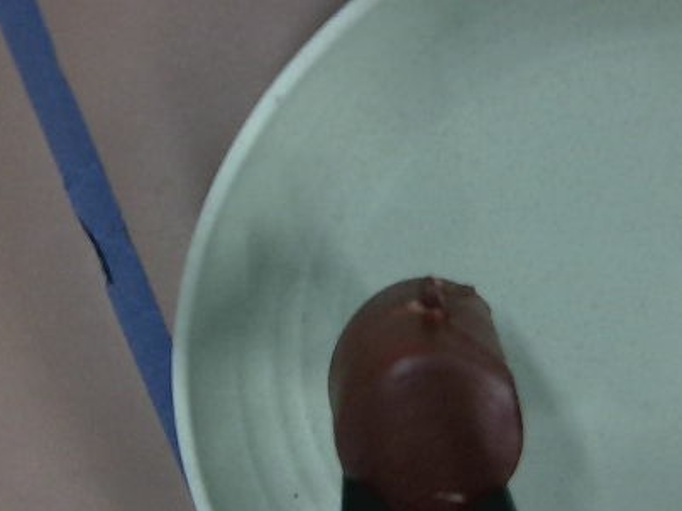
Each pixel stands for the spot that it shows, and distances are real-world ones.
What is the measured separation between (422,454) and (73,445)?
0.104 metres

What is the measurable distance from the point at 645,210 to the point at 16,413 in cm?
15.5

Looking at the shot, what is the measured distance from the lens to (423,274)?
172 mm

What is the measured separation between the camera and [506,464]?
13.8 centimetres

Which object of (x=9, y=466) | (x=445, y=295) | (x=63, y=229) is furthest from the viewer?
(x=9, y=466)

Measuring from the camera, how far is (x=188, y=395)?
0.532 ft

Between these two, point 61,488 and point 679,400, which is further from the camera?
point 61,488

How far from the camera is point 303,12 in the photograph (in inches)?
6.33

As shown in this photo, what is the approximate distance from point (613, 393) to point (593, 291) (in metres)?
0.025

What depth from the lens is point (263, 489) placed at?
0.587 ft

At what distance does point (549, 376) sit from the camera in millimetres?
177

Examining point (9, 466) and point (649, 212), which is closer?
point (649, 212)

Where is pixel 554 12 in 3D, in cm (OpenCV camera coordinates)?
(4.2, -4.7, 15.0)

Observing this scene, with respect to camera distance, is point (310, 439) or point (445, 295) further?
point (310, 439)

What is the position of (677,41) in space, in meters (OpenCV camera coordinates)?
(0.067, -0.043, 0.152)

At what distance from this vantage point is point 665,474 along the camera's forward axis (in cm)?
18.2

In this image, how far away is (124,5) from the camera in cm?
16.4

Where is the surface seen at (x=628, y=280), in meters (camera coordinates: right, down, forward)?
(0.062, 0.005, 0.169)

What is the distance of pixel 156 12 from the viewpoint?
16.4 cm

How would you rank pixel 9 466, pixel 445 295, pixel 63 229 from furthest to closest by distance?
pixel 9 466
pixel 63 229
pixel 445 295

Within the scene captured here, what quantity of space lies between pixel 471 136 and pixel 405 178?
16 mm

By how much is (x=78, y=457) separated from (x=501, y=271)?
11.4 cm

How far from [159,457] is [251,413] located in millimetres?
35
